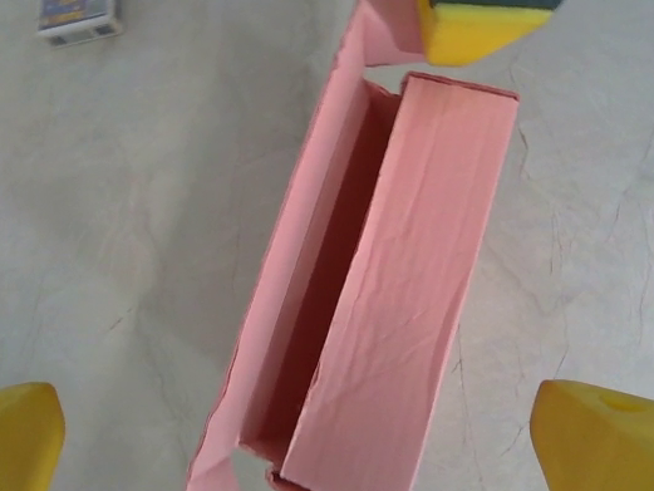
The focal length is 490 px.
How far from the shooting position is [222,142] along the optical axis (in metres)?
0.304

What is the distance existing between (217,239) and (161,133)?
0.085 meters

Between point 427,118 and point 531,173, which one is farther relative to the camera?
point 531,173

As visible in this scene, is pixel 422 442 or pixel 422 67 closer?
pixel 422 442

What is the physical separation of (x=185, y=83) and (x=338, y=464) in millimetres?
260

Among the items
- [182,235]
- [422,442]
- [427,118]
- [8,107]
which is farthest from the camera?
[8,107]

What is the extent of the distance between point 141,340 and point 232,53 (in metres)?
0.193

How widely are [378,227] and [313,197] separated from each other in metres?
0.024

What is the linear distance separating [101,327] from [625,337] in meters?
0.279

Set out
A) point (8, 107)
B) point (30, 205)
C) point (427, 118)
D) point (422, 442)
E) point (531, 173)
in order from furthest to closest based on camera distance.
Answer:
1. point (8, 107)
2. point (30, 205)
3. point (531, 173)
4. point (427, 118)
5. point (422, 442)

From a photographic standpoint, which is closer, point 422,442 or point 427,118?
point 422,442

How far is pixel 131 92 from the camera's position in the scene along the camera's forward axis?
324 millimetres

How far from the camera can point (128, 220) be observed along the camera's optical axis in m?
0.300

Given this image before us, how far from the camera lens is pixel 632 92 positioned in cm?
27.5

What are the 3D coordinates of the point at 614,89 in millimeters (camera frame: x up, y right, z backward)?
(86, 157, -276)

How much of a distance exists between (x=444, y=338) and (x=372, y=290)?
0.089ft

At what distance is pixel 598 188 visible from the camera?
26.5cm

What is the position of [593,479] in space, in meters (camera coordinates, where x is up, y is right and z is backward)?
(-0.036, 0.041, -0.081)

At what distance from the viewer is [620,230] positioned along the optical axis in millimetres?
258

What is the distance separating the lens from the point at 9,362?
0.288 m

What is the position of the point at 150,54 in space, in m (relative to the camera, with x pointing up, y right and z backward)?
(0.133, -0.123, -0.330)

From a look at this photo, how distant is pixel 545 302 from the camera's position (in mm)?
255

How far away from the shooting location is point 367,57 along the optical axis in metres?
0.176
